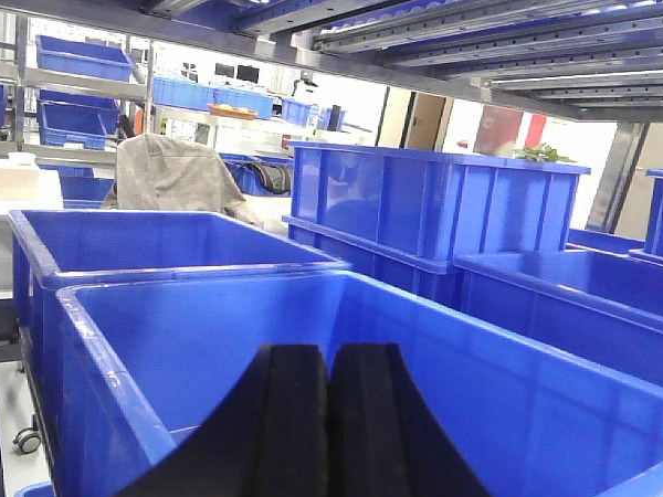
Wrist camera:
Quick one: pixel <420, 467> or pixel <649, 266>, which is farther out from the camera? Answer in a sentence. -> The more distant is pixel <649, 266>.
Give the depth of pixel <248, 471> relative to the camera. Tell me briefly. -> 3.1 inches from the camera.
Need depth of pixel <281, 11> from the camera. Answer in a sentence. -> Pixel <281, 11> sits about 29.9 inches away.
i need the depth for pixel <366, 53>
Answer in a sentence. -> Its depth is about 40.1 inches.
